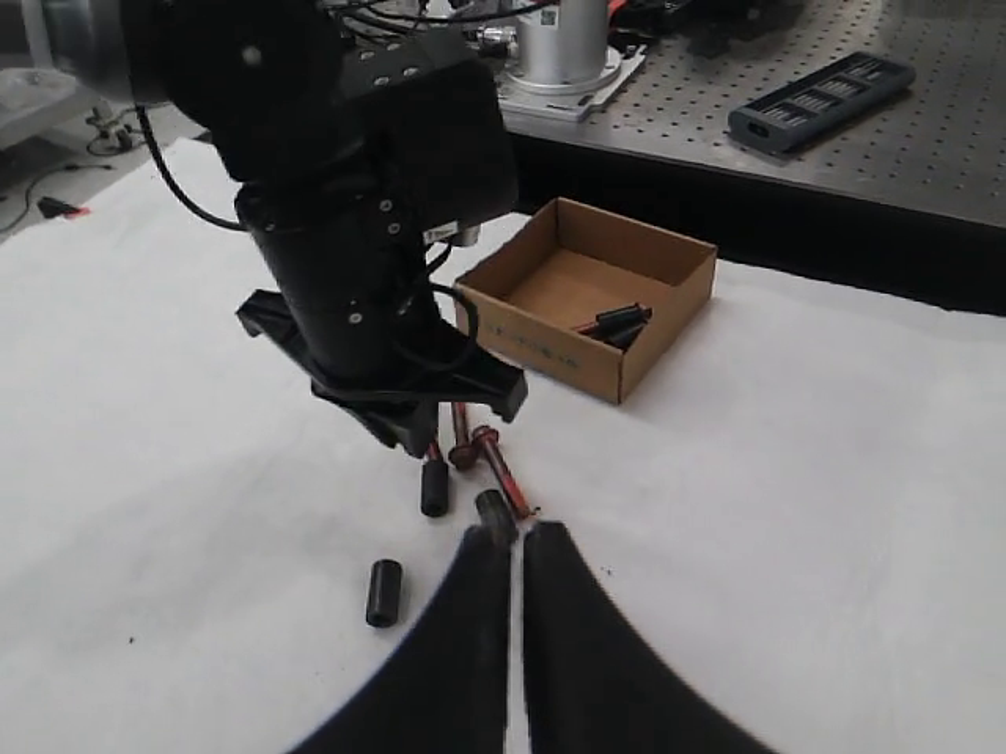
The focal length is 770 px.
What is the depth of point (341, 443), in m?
0.538
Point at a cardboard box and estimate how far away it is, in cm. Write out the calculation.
Pixel: (668, 322)
Endpoints: (493, 254), (681, 333)
Size in the image = √((681 − 493)² + (333 − 254)²) = 204 px
True size ≈ 16.0 cm
Distance = focal length × true size / size in the image = 770 × 16.0 / 204 = 60.4 cm
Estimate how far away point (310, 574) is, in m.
0.464
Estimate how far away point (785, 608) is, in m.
0.427
